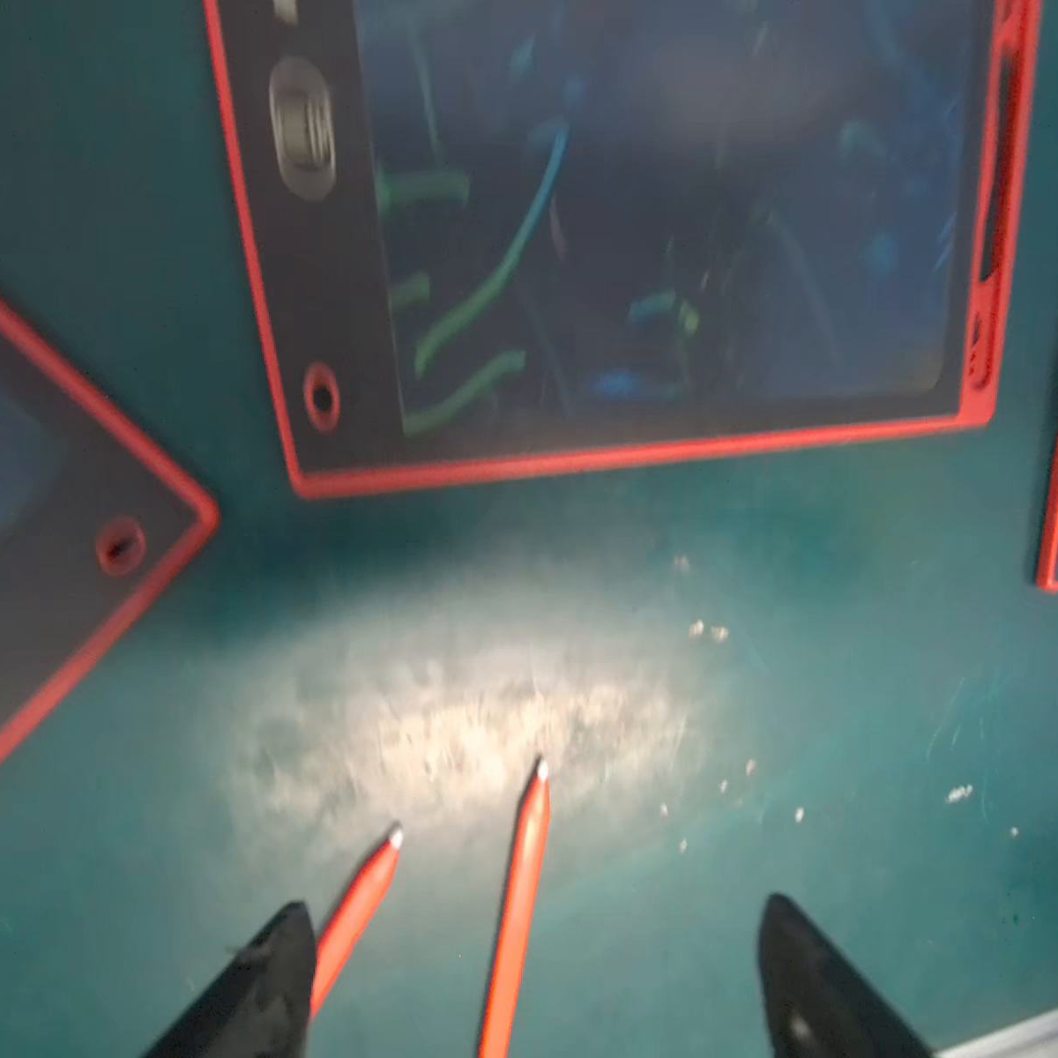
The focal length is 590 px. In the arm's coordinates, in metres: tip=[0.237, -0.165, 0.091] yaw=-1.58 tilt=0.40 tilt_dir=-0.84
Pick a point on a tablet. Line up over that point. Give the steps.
Tablet: pixel (621, 233)
Where the gripper would land: (456, 698)
Offset right in the image ≈ 0.047 m
Offset up in the image ≈ 0.116 m
Image right, in the arm's axes = (cos(yaw), sin(yaw)) = (cos(-1.58), sin(-1.58)) = (-0.009, -1.000)
Image up, in the arm's axes = (-sin(yaw), cos(yaw)) = (1.000, -0.009)
Move = offset right × image right + offset up × image up = 0.047 × (-0.009, -1.000) + 0.116 × (1.000, -0.009) = (0.116, -0.048) m
Target = tip + move = (0.237, -0.165) + (0.116, -0.048) = (0.353, -0.213) m
Length of the move = √(0.116² + (-0.048)²) = 0.126 m
Lined up before the move (within 0.02 m)? 0.126 ≥ 0.02, so no
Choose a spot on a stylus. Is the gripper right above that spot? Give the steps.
Stylus: pixel (532, 817)
Where the gripper would land: (456, 698)
Offset right in the image ≈ 0.022 m
Offset up in the image ≈ -0.040 m
Image right, in the arm's axes = (cos(yaw), sin(yaw)) = (cos(-1.58), sin(-1.58)) = (-0.009, -1.000)
Image up, in the arm's axes = (-sin(yaw), cos(yaw)) = (1.000, -0.009)
Move = offset right × image right + offset up × image up = 0.022 × (-0.009, -1.000) + (-0.040) × (1.000, -0.009) = (-0.040, -0.022) m
Target = tip + move = (0.237, -0.165) + (-0.040, -0.022) = (0.197, -0.187) m
Length of the move = √((-0.040)² + (-0.022)²) = 0.046 m
Lined up (within 0.02 m)? 0.046 ≥ 0.02, so no
